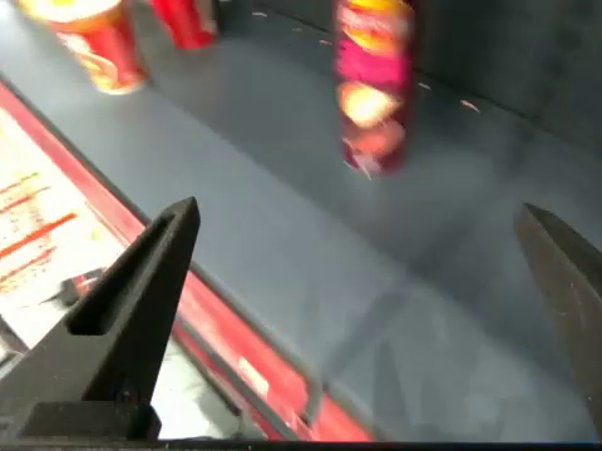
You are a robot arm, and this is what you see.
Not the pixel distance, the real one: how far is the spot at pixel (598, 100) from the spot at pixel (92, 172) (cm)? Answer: roughly 49.6 centimeters
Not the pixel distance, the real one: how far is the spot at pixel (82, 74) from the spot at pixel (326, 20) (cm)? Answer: roughly 34.7 centimeters
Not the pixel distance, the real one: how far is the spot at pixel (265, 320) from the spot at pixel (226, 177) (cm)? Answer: roughly 16.8 centimeters
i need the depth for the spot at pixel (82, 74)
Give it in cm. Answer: roughly 58.3 centimeters
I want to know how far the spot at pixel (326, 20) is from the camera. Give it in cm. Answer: roughly 48.2 centimeters
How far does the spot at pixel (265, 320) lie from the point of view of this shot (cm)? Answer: roughly 34.4 centimeters
